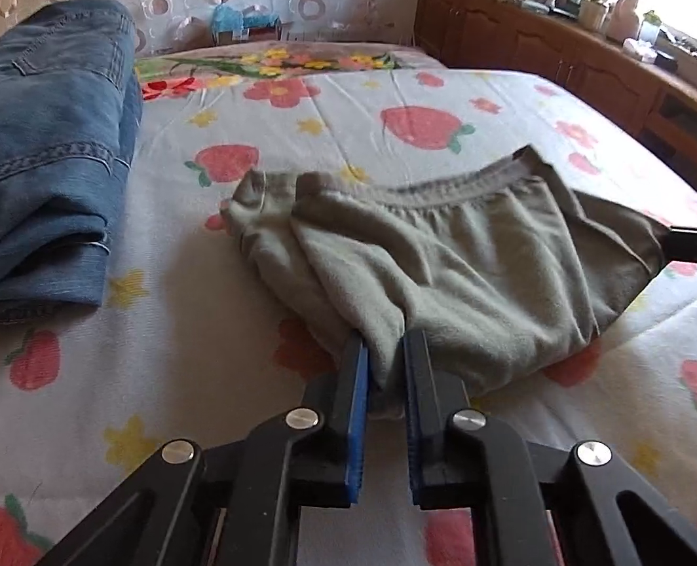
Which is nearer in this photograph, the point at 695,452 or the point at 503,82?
the point at 695,452

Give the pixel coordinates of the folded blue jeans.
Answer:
(4,184)

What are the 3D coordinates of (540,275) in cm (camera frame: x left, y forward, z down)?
(-7.6, 14.8, -0.2)

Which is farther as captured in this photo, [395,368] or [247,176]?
[247,176]

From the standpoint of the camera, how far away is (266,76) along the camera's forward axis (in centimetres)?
102.5

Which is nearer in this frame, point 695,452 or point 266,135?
point 695,452

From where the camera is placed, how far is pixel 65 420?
0.431 feet

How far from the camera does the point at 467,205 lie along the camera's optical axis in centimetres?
17.1

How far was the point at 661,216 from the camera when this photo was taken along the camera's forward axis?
269 millimetres

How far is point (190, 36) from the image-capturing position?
154.4 centimetres

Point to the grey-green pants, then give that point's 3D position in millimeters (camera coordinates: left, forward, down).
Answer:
[462,276], at (-43, 148, -2)

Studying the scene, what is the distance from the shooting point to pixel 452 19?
1.639 m

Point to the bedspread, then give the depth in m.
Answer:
(69, 394), 0.139 m

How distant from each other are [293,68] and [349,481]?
122.4 centimetres

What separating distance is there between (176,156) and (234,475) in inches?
9.47

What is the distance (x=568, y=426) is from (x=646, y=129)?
1.363 meters

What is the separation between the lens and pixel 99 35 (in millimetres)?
215

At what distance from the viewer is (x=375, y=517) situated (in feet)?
0.409

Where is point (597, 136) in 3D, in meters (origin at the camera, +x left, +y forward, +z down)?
(-0.262, 0.351, -0.152)
